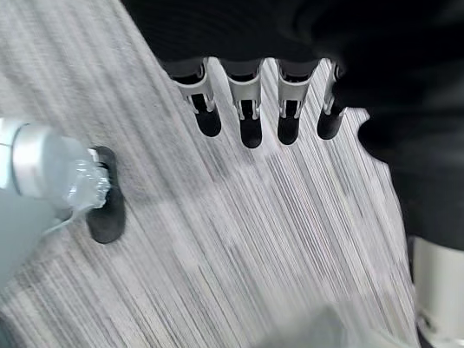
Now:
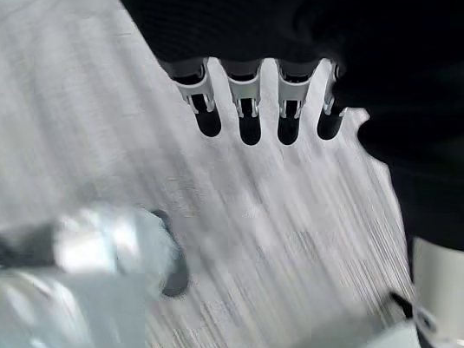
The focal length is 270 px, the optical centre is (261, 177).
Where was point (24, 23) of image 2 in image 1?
out of view
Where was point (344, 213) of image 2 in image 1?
[288, 244]
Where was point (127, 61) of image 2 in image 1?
[29, 87]
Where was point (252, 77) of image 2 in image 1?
on the gripper
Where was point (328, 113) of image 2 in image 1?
on the gripper
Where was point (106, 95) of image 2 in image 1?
hidden
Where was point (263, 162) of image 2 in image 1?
[192, 192]
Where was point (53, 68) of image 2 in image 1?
out of view
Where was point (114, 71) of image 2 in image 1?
[14, 100]
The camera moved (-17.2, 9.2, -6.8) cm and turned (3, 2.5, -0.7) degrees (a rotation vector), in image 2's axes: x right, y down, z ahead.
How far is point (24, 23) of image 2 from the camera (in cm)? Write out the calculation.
Match in image 1: out of view, so can't triangulate
Estimated depth ≈ 50.3 cm
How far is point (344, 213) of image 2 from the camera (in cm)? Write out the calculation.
Match in image 1: (288, 244)
Lens distortion: small
Corrected for the turn = (288, 244) rotated by (-3, -2.5, 0.7) degrees = (276, 259)
Parallax in x = 276 - 344 = -68 px
Pixels from centre = 276 - 261 = 15 px
Depth = (focal length × move right - pixels from centre × move ahead) / parallax = (270 × (-17.2) - 15 × (-6.8)) / (-68) = (-4644 - (-102)) / (-68) = -4542 / (-68) = 66.8 cm
